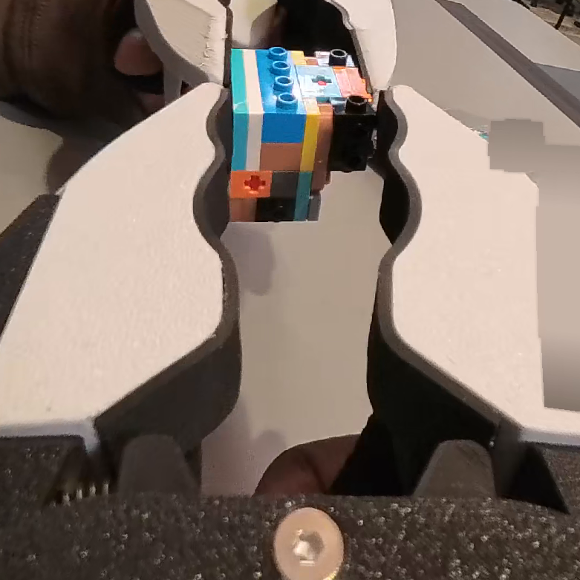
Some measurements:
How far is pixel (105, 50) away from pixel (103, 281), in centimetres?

23.7 centimetres.

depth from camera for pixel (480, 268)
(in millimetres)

84 millimetres.

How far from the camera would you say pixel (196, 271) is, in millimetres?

83 millimetres.

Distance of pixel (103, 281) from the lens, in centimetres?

8.2 centimetres.

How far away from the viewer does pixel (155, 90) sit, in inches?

10.4 inches.

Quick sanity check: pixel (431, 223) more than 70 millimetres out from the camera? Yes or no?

Yes.

